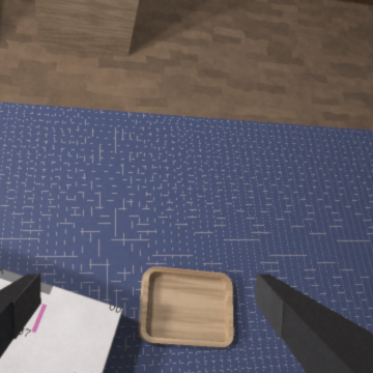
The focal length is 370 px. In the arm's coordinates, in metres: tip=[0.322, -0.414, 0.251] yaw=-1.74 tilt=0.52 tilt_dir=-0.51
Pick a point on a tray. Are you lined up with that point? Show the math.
Tray: at (185, 308)
Spot straight below the gripper: (109, 315)
Offset right in the picture ≈ 0.079 m
Offset up in the picture ≈ 0.009 m
Picture right, in the arm's axes = (cos(yaw), sin(yaw)) = (cos(-1.74), sin(-1.74)) = (-0.168, -0.986)
Picture up, in the arm's axes = (-sin(yaw), cos(yaw)) = (0.986, -0.168)
Move = offset right * picture right + offset up * picture up = 0.079 * (-0.168, -0.986) + 0.009 * (0.986, -0.168) = (-0.004, -0.079) m
Goal = tip + move = (0.322, -0.414) + (-0.004, -0.079) = (0.318, -0.493) m
Distance to move = sqrt((-0.004)^2 + (-0.079)^2) = 0.079 m
Lined up (within 0.02 m)? 0.079 >= 0.02, so no
